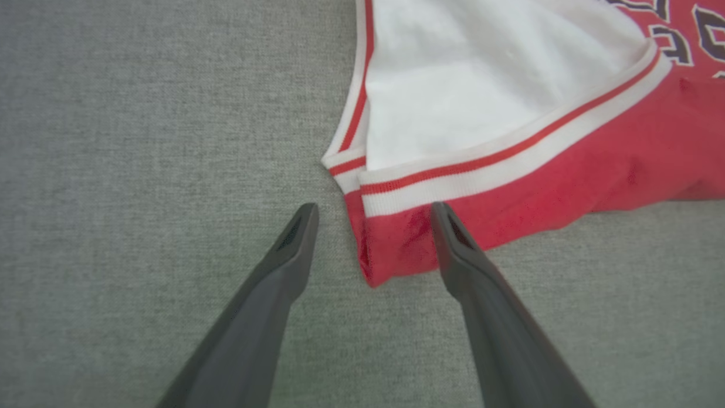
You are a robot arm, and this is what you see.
Guess how far the surface at column 49, row 263 is from the lens. Report lengths in m. No need to be exact. 0.10 m
How far back from the lens is the surface at column 174, row 11 in m? No need to be exact. 0.12 m
So how far away from us is the surface at column 454, row 345 in this picture in m? No need to be exact. 0.12 m
What is the distance between the camera and the surface at column 380, row 169 in m? No need to be exact. 0.11 m
The surface at column 606, row 191 — depth in m? No need to be exact. 0.12 m
